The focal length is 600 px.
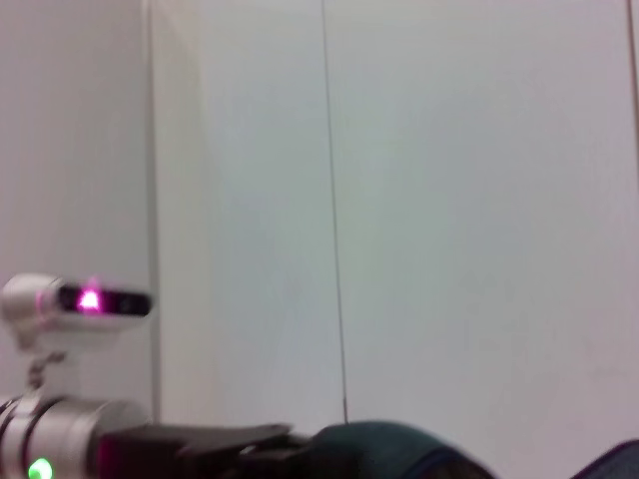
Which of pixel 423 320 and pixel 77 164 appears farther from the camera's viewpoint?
pixel 77 164

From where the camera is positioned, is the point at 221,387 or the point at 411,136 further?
the point at 221,387

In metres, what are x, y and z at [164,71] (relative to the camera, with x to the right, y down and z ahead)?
(-0.330, -0.347, 1.239)

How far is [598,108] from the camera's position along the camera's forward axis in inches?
17.24

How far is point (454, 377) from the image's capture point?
1.817ft

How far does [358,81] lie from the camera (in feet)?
2.173

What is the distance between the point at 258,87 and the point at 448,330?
18.77 inches

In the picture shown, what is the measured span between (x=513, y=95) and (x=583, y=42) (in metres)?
0.067

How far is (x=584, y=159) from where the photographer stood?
44.7cm

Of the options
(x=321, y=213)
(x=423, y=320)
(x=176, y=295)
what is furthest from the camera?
(x=176, y=295)

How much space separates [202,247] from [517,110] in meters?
0.713

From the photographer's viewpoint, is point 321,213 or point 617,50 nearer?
point 617,50

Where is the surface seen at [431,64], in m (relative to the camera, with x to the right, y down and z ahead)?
(0.099, -0.166, 0.570)

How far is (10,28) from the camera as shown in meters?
1.257

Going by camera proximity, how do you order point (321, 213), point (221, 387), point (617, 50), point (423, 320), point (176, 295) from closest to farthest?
point (617, 50), point (423, 320), point (321, 213), point (221, 387), point (176, 295)

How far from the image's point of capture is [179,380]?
4.005 feet

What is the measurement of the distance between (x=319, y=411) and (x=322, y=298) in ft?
0.458

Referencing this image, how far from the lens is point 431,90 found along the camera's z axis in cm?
57.1

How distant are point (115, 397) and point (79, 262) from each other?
303mm

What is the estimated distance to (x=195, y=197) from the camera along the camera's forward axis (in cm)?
110.5

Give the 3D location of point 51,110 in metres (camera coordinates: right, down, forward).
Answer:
(-0.579, -0.277, 1.287)

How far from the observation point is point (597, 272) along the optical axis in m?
0.441

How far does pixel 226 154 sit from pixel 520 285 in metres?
0.593
